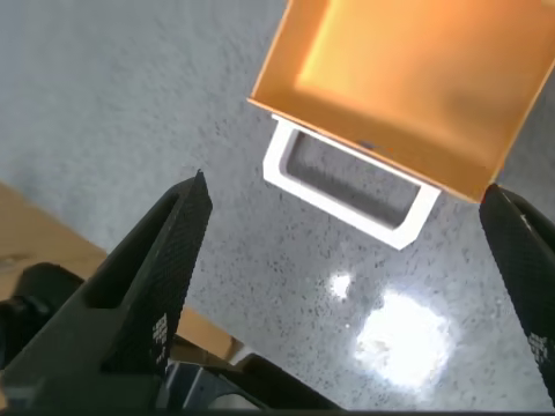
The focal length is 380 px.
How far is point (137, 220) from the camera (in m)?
0.432
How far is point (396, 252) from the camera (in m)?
0.334
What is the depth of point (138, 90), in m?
0.424
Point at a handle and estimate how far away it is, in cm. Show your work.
Location: (397, 236)
Endpoints: (269, 145), (424, 222)
Apparent span = sqrt((424 - 269)^2 + (222 - 145)^2) = 173 px
True span ≈ 14.5 cm
Distance from the camera = focal length * true span / apparent span = 380 * 14.5 / 173 = 31.8 cm
